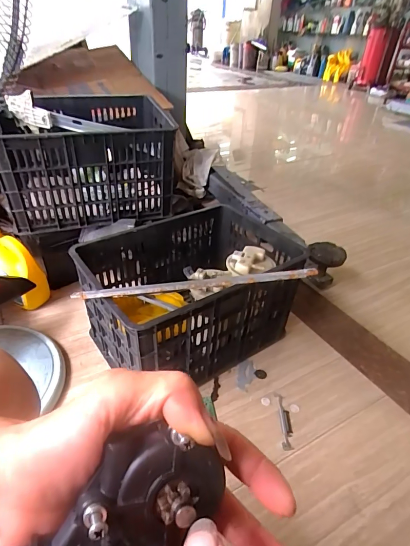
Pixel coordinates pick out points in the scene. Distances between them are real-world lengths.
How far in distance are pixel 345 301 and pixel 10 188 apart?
3.424ft

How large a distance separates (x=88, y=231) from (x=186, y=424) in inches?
38.37

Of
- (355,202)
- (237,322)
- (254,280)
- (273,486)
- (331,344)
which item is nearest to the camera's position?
(273,486)

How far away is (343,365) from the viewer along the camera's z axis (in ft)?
2.990

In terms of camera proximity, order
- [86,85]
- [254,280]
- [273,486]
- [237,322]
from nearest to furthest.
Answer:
1. [273,486]
2. [254,280]
3. [237,322]
4. [86,85]

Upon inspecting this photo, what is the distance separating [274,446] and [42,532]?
655 mm

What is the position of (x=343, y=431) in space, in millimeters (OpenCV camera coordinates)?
(306, 351, 754)

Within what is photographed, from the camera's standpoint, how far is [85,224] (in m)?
1.022

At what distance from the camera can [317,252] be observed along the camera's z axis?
112.0 cm

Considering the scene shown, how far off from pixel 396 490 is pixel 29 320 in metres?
0.994

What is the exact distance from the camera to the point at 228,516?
0.183 meters

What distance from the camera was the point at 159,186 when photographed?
104.5 cm

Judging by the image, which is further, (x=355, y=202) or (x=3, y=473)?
(x=355, y=202)

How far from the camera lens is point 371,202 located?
1.837 metres

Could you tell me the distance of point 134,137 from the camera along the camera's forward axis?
90.0 cm

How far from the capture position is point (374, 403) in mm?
819

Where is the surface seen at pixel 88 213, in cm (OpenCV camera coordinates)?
(-34.6, -17.6, 100.6)

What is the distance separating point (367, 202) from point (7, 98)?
5.449 feet

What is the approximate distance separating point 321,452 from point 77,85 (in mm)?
1784

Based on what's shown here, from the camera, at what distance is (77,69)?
1588 millimetres

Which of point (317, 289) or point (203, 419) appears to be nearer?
point (203, 419)

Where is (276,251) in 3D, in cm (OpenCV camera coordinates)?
(18.1, -5.4, 88.7)
